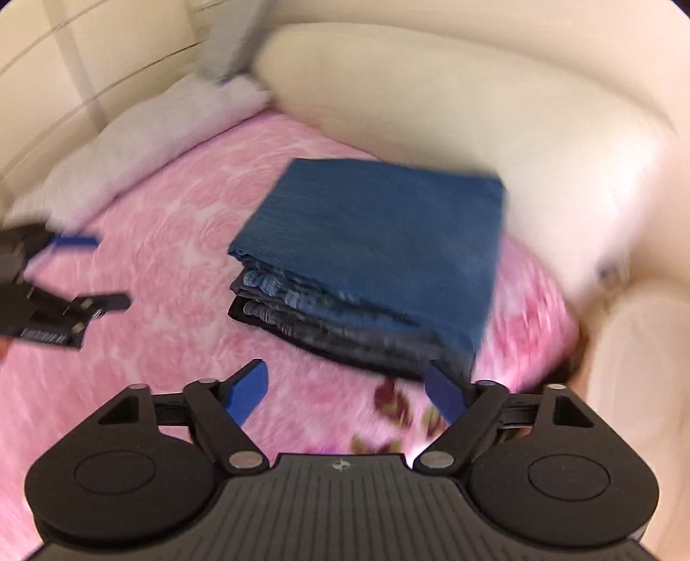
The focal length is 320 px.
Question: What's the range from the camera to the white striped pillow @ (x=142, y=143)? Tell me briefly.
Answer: 72.9 cm from the camera.

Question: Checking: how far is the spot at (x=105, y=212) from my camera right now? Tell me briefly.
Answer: 73.8 cm, roughly.

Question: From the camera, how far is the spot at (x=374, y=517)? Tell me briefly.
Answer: Roughly 4.4 cm.

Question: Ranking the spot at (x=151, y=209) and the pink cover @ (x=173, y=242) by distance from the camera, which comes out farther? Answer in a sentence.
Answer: The spot at (x=151, y=209), it's more distant.

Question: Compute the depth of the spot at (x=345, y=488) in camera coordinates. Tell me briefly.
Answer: Somewhere near 5.1 cm.

